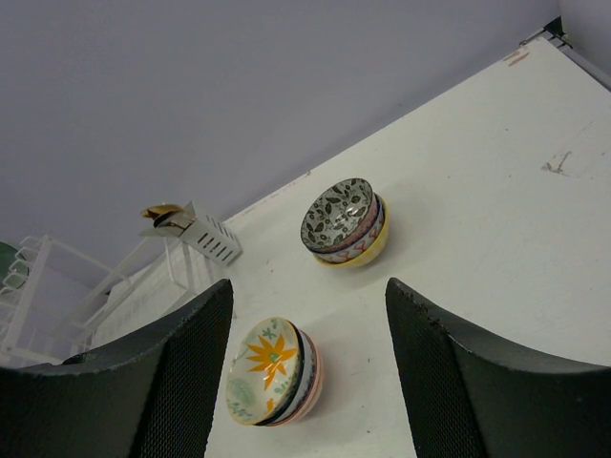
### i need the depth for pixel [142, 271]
Around 947 mm

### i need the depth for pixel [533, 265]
Around 389 mm

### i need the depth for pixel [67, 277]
Around 978 mm

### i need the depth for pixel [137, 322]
Around 811 mm

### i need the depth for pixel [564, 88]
Around 490 mm

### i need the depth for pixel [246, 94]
Around 652 mm

